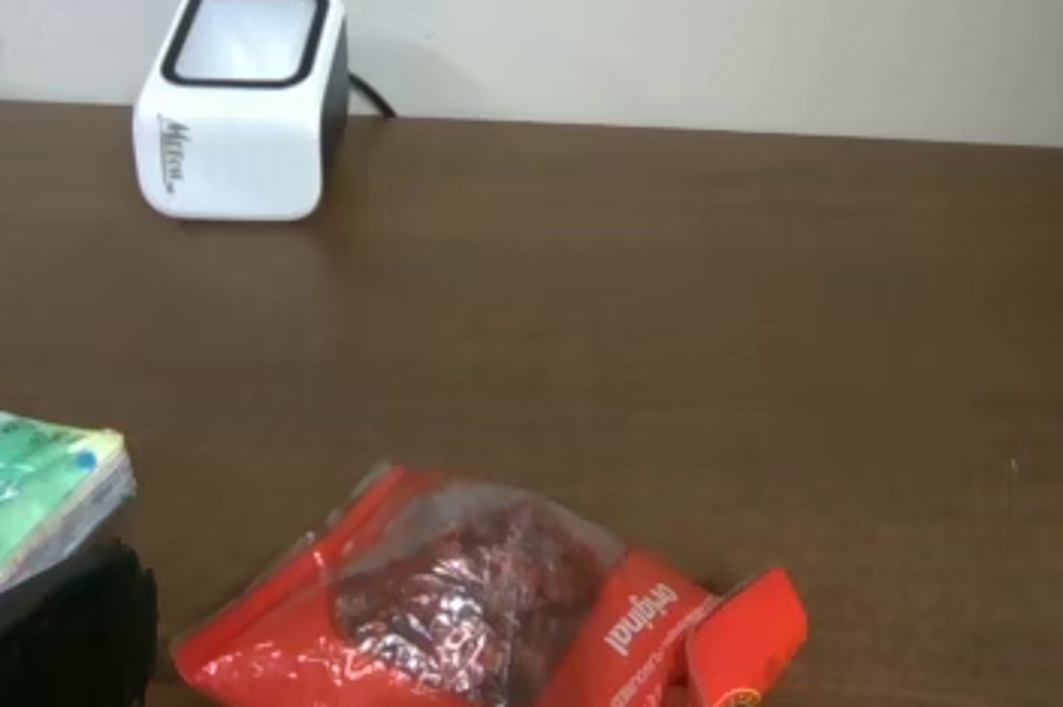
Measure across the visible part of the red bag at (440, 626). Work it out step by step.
Actual size ~ 16.4 cm
Opposite edges: (200, 626), (804, 626)
Size in pixels = 804 - 200 = 604 px
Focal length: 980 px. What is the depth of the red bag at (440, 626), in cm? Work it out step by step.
Depth = focal length * actual size / size in pixels = 980 * 16.4 / 604 = 26.6 cm
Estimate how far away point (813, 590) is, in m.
0.312
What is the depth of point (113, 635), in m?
0.088
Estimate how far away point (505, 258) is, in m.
0.482
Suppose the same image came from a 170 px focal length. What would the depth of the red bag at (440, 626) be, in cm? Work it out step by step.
Depth = focal length * actual size / size in pixels = 170 * 16.4 / 604 = 4.6 cm
